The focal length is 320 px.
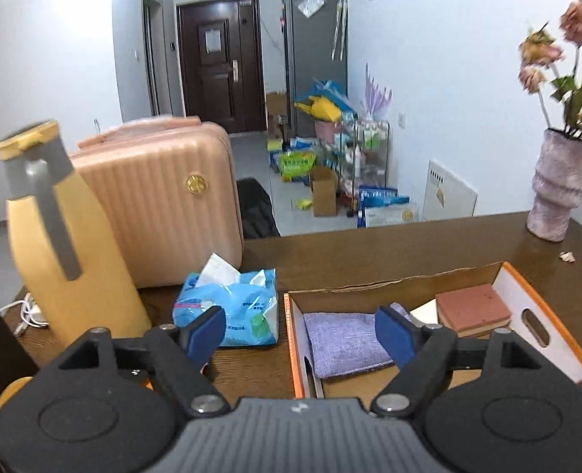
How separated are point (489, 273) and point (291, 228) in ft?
5.848

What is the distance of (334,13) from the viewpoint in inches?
92.83

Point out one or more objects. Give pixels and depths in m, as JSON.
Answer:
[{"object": "blue tissue pack", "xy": [235, 306], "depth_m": 0.380}, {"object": "pink suitcase", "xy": [162, 204], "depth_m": 0.410}, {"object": "red-brown sponge", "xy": [473, 307], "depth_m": 0.376}, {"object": "yellow jug", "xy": [64, 247], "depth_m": 0.239}, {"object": "purple cloth", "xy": [342, 341], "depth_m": 0.349}, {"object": "cardboard box", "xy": [545, 313], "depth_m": 0.304}]

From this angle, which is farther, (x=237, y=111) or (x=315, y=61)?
(x=237, y=111)

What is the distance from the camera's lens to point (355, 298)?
1.291 feet

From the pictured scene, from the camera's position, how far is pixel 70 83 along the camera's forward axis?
1941 millimetres

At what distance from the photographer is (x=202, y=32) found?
3681mm

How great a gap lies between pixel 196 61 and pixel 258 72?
0.927m

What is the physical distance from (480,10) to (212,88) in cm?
398.9

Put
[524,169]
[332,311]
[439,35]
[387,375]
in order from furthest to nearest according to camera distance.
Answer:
[439,35]
[524,169]
[332,311]
[387,375]

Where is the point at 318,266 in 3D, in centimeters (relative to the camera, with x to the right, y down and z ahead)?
(4.6, 5.1, 53.5)

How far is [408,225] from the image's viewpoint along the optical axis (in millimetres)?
637

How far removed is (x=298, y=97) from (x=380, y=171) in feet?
3.908

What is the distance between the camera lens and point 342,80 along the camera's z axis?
269.9 cm

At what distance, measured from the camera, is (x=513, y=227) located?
1.989 ft

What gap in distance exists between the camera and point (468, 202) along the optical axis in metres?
1.191

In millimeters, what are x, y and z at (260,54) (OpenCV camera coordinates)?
(-454, -2566, 3963)

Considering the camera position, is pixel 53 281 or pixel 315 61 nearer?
pixel 53 281
